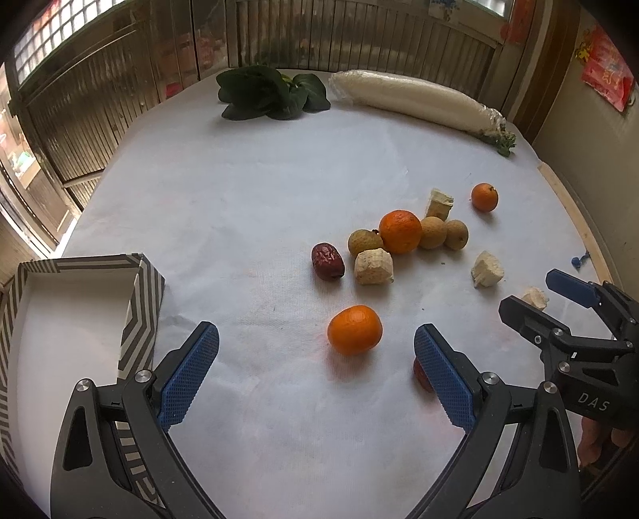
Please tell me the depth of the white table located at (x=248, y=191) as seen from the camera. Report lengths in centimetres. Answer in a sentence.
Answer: In this image, the depth of the white table located at (x=248, y=191) is roughly 21.6 centimeters.
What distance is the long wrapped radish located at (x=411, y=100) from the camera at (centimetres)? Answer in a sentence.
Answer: The estimated depth of the long wrapped radish located at (x=411, y=100) from the camera is 30.1 centimeters.
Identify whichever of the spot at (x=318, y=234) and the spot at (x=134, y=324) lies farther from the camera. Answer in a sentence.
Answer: Comparing the spot at (x=318, y=234) with the spot at (x=134, y=324), the object at greater depth is the spot at (x=318, y=234).
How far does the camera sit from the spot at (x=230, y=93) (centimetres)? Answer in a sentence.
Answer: The camera sees the spot at (x=230, y=93) at a depth of 28.7 centimeters.
